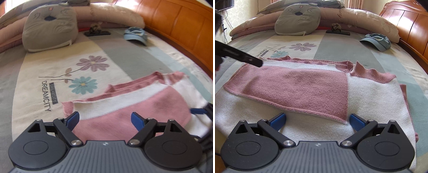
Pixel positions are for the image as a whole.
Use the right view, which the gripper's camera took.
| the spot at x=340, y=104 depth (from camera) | 6 inches. |
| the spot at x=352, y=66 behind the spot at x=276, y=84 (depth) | 3 inches. |
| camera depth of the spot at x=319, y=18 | 21 inches. |
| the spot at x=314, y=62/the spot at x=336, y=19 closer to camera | The spot at x=314, y=62. |
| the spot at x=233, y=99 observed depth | 6 inches. |
